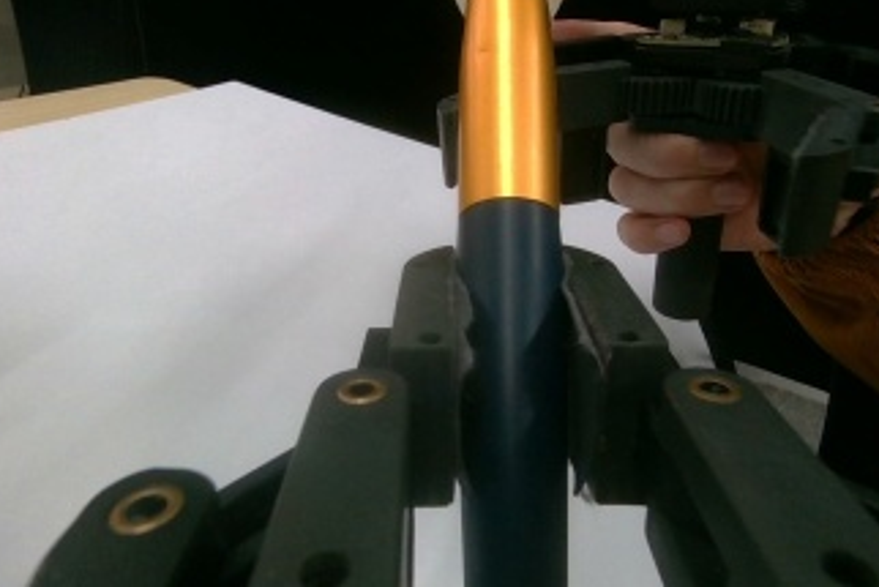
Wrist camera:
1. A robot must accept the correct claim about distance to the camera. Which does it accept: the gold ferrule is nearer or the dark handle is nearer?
the gold ferrule is nearer
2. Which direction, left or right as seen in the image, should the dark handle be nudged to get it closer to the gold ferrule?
left
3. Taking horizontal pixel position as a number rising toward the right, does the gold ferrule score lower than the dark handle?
yes
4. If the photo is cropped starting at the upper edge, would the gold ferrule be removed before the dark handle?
yes
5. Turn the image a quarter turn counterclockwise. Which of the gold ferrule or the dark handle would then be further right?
the dark handle
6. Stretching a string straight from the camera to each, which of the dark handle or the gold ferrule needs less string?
the gold ferrule
